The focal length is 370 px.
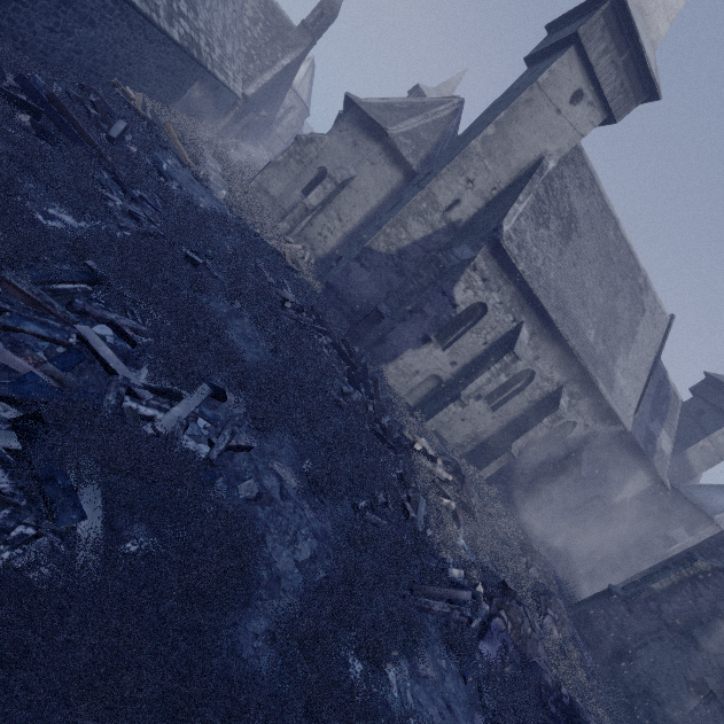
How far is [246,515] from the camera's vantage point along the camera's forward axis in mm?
4843

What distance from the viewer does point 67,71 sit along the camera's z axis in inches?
389

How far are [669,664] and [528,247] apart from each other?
14.9 meters

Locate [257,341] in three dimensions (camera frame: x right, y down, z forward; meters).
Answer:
(-2.53, -0.50, 8.92)

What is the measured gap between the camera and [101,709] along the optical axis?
8.14 feet

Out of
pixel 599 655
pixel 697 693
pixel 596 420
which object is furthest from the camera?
pixel 596 420

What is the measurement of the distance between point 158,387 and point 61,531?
235cm

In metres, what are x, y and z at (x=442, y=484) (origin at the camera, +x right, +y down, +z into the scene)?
(2.58, 3.94, 11.78)

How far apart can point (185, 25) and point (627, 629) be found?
27500mm

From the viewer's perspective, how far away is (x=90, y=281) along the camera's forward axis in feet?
18.1

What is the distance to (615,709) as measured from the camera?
10.9 m

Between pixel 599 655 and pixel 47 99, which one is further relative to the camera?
pixel 599 655

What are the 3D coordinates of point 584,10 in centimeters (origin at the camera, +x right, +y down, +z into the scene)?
(866, -1366, 1429)

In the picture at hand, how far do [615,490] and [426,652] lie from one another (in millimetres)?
21367

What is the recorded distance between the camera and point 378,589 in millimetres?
5814

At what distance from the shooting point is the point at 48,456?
11.4 feet

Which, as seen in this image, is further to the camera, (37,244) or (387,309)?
(387,309)

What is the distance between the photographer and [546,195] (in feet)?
50.6

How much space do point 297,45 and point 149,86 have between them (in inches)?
729

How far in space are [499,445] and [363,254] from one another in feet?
36.7

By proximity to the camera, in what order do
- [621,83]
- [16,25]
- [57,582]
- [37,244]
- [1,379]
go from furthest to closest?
1. [621,83]
2. [16,25]
3. [37,244]
4. [1,379]
5. [57,582]

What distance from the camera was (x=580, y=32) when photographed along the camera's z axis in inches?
524
